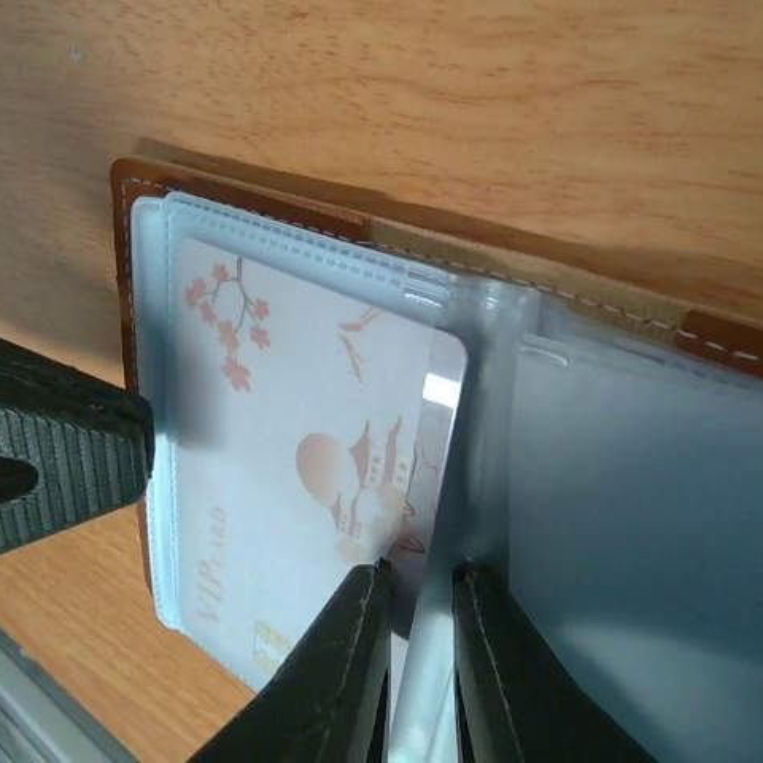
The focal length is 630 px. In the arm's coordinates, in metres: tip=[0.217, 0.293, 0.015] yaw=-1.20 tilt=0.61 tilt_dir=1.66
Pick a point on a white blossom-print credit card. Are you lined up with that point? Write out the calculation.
White blossom-print credit card: pixel (282, 431)
Where the gripper would land, going straight down: (422, 598)
Gap right in the image ~ -0.023 m
Gap up in the image ~ 0.024 m
Image right, in the arm's axes = (cos(yaw), sin(yaw)) = (cos(-1.20), sin(-1.20)) = (0.362, -0.932)
Image up, in the arm's axes = (-sin(yaw), cos(yaw)) = (0.932, 0.362)
Move = gap right * image right + gap up * image up = -0.023 * (0.362, -0.932) + 0.024 * (0.932, 0.362) = (0.014, 0.030) m
New position = tip + move = (0.217, 0.293) + (0.014, 0.030) = (0.231, 0.323) m
Distance to move = sqrt(0.014**2 + 0.030**2) = 0.033 m
Lined up (within 0.02 m)? 0.033 >= 0.02, so no
